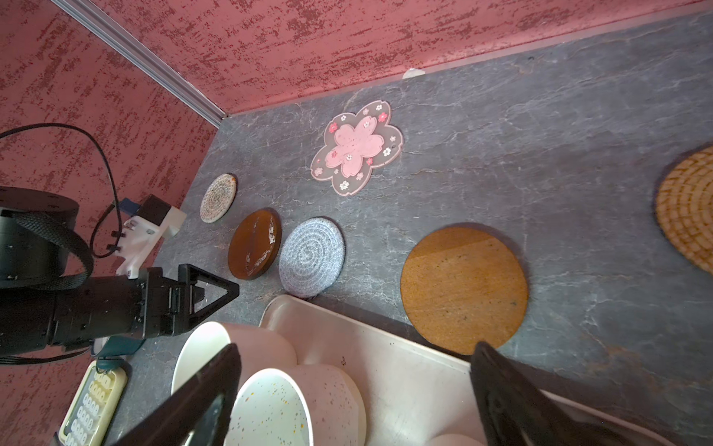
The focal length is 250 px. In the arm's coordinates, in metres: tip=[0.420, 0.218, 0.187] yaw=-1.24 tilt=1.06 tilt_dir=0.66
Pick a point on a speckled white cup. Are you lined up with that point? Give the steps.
Speckled white cup: at (293, 420)
Going straight down, the gripper lands at: (446, 365)
Error right in the picture ≈ -0.155 m
Error up in the picture ≈ -0.046 m
Picture right, in the arm's axes = (cos(yaw), sin(yaw)) = (cos(-1.24), sin(-1.24)) = (0.325, -0.946)
Picture up, in the arm's axes = (-sin(yaw), cos(yaw)) = (0.946, 0.325)
Move = error right * picture right + error up * picture up = -0.155 * (0.325, -0.946) + (-0.046) * (0.946, 0.325) = (-0.094, 0.132) m
New position = tip + move = (0.420, 0.218) + (-0.094, 0.132) = (0.326, 0.350) m
Length of the move = sqrt((-0.094)^2 + 0.132^2) = 0.162 m
Lined up (within 0.02 m)? 0.162 >= 0.02, so no
